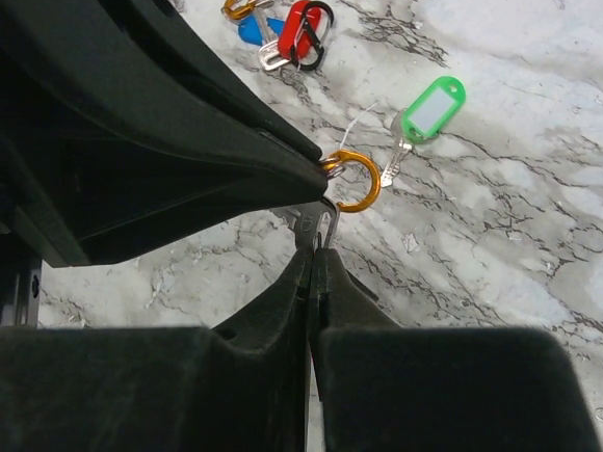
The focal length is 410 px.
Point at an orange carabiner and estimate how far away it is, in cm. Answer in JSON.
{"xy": [239, 7], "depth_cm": 30.2}
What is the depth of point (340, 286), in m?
0.10
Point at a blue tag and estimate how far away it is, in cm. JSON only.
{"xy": [247, 28], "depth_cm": 29.3}
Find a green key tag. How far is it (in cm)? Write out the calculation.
Position in the image: (438, 104)
Edge pixels: (420, 97), (447, 123)
Size in pixels = √((447 - 420)² + (123 - 97)²) = 37 px
Physical size ≈ 2.3 cm
Distance = focal length × physical size / size in pixels = 410 × 2.3 / 37 = 25.5 cm
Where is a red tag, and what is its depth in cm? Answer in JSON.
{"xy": [292, 25], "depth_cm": 28.0}
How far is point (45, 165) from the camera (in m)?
0.08
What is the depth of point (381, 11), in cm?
28.0
